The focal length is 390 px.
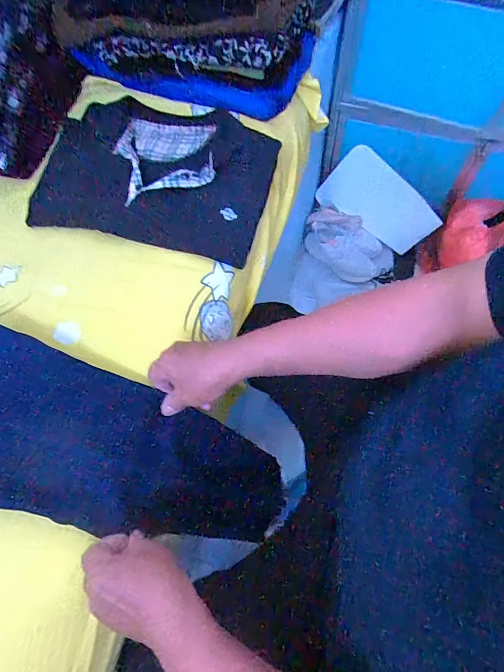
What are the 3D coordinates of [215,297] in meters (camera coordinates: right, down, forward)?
(-0.052, -0.055, 0.557)

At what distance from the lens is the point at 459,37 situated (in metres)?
0.75

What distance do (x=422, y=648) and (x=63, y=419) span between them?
0.42 metres

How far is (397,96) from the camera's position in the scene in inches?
37.14

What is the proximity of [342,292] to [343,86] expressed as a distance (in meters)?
0.58

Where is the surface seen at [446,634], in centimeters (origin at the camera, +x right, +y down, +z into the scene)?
(14.4, 22.2, 28.7)

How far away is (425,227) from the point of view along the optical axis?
1180 millimetres

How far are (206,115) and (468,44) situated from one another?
22.17 inches

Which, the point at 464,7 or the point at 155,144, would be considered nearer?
the point at 155,144

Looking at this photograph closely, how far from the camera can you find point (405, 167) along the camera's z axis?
43.73 inches

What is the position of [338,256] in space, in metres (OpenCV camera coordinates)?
(0.277, -0.255, 1.240)

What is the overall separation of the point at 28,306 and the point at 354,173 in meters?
0.97

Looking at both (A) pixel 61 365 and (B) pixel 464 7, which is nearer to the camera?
(A) pixel 61 365

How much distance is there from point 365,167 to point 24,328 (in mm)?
1015

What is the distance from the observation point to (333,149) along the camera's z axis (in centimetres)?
109.6

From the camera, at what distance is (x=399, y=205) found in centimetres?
117.0

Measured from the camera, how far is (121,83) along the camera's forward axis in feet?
2.15

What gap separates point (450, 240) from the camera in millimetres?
1144

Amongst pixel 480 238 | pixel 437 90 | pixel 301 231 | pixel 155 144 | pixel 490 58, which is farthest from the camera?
pixel 301 231

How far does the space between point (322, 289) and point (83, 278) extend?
0.86m

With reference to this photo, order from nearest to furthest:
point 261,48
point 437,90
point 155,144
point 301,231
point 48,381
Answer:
point 48,381 < point 261,48 < point 155,144 < point 437,90 < point 301,231

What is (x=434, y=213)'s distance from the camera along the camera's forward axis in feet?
3.80

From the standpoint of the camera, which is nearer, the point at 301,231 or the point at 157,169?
the point at 157,169
